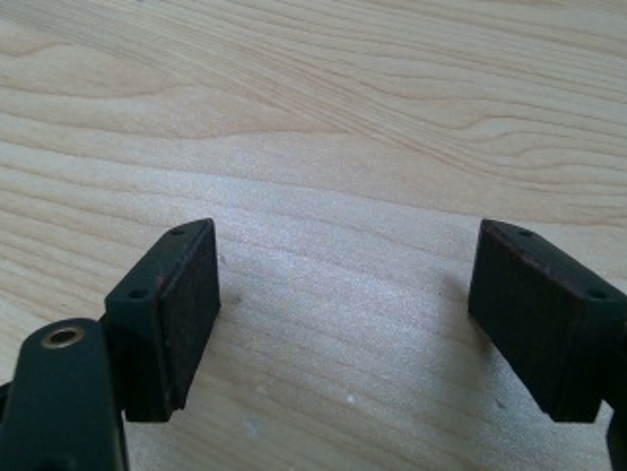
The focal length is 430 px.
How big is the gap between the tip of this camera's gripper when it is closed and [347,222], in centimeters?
1.4

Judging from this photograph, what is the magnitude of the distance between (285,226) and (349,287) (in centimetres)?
2.5

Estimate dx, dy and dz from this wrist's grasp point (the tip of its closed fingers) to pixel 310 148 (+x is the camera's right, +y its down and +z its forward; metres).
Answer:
(-0.009, -0.034, 0.022)

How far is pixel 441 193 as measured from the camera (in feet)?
0.42

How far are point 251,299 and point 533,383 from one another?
0.218ft

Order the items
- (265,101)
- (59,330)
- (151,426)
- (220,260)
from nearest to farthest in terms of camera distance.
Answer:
(59,330) < (151,426) < (220,260) < (265,101)

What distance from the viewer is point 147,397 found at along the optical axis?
67 millimetres

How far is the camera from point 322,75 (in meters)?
0.15

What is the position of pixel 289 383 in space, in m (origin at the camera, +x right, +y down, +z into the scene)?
(-0.006, 0.035, 0.101)

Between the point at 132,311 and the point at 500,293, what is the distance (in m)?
0.07

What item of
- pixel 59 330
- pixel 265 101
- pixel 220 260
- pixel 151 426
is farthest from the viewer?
pixel 265 101

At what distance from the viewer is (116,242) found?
11.8 centimetres

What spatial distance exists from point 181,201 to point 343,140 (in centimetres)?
5.4

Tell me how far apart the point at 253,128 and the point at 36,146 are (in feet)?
0.23

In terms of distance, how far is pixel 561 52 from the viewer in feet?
0.51

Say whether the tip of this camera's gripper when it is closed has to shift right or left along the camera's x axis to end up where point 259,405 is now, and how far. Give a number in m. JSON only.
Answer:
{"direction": "left", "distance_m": 0.021}

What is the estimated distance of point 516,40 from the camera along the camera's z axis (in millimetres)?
159

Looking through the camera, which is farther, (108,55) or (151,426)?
(108,55)

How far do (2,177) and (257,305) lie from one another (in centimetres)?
8.9

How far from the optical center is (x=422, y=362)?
104 mm

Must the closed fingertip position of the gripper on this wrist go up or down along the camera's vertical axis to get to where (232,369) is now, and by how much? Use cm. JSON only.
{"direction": "down", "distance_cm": 2.6}

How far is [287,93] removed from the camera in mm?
145

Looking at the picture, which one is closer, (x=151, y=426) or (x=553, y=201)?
(x=151, y=426)

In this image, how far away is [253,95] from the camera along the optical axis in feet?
0.47

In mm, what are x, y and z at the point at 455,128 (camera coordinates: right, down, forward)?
(46, -35, 139)

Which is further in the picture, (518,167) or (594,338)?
(518,167)

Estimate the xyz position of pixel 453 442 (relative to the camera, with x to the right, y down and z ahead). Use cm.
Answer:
(3.2, 4.7, 9.6)
